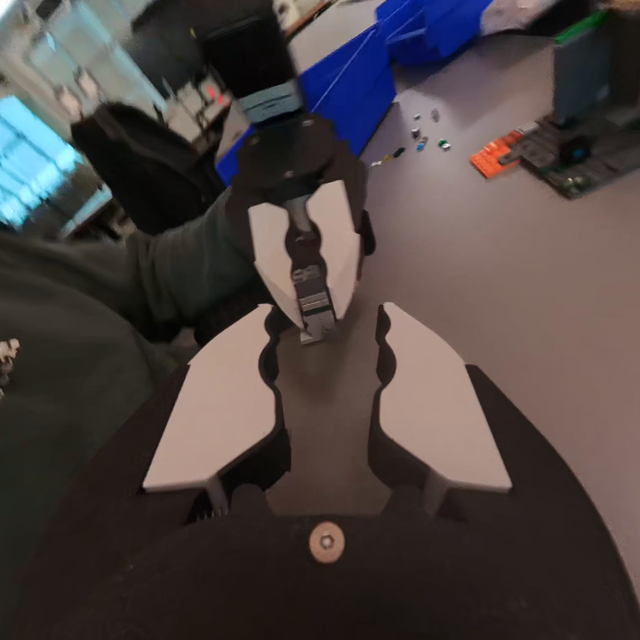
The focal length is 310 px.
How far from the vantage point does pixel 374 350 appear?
25.7 cm

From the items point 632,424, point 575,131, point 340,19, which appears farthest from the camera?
point 340,19

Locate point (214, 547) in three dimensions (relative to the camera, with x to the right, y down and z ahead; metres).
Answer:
(-0.017, 0.036, 0.048)

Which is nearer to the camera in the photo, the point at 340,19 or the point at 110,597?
the point at 110,597

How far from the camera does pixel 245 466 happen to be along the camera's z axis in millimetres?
66

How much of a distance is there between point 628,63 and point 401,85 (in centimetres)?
42.3

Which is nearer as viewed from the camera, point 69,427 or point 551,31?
point 69,427

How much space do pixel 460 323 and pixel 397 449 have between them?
0.614ft

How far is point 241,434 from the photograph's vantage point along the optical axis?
0.07 meters

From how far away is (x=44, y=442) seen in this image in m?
0.21

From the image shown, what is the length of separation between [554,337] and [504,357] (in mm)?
31

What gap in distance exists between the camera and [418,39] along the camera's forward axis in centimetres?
52.4

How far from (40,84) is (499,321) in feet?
22.88

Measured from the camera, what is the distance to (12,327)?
0.25 metres

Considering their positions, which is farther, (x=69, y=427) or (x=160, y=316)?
(x=160, y=316)

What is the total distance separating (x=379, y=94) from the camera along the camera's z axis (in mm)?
505

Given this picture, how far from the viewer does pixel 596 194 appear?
233 mm

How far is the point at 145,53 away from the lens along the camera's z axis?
4562mm

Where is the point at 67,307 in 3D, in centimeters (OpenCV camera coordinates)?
(-24.3, -1.1, 30.3)

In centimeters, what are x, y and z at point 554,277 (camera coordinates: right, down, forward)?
(16.6, -2.9, 21.3)

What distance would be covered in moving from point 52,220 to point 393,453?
19.496 feet

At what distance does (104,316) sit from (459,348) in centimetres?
33.5

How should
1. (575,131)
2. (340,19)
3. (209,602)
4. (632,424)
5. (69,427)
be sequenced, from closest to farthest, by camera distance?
1. (209,602)
2. (632,424)
3. (69,427)
4. (575,131)
5. (340,19)
